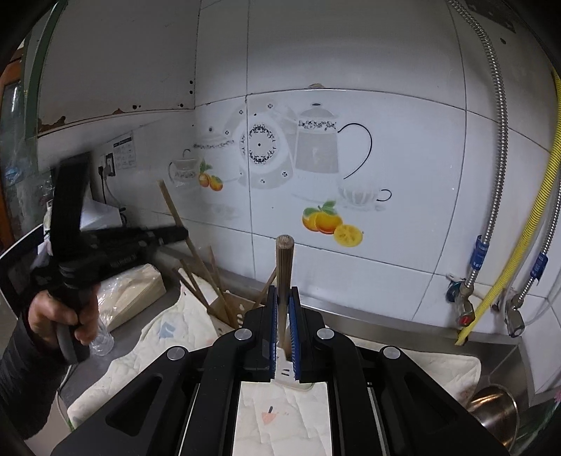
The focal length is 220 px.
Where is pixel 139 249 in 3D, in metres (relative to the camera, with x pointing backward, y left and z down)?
(-0.149, 0.115, 0.009)

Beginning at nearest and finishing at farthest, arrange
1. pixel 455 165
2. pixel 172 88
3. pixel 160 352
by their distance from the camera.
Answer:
1. pixel 455 165
2. pixel 172 88
3. pixel 160 352

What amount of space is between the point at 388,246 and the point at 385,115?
0.19m

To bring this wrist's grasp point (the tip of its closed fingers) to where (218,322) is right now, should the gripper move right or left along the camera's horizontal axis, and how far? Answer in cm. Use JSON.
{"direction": "left", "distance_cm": 10.0}

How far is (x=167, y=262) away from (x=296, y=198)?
433mm

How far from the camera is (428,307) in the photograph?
300 mm

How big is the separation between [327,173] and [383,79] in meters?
0.16

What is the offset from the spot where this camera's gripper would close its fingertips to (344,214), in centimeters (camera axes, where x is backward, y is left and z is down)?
(-18.2, -9.5, -7.2)

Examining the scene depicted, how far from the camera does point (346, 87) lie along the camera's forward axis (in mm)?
228

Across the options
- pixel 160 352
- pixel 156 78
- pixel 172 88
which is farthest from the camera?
pixel 160 352

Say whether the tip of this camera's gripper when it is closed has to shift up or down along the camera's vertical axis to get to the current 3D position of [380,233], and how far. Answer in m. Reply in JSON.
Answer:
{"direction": "up", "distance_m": 0.044}

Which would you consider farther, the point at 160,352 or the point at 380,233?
the point at 160,352

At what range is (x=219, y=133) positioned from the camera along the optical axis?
0.34m

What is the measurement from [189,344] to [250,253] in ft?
0.82

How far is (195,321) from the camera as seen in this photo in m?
0.46

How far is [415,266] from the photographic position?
28.8cm

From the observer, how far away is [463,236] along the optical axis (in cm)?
23.2

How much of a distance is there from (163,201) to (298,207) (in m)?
0.37

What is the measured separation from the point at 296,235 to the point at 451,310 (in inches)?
12.53

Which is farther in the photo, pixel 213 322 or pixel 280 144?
pixel 213 322

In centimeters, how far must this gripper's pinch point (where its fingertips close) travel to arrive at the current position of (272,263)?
28.7

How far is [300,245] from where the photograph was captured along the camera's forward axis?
369mm

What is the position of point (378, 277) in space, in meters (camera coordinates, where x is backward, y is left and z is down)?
(-0.327, -0.162, 0.065)

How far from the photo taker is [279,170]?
327 millimetres

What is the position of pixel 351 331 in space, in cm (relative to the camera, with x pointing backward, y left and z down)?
(-36.3, -13.4, 17.4)

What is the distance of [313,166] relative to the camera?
300 mm

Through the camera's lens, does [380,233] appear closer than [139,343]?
Yes
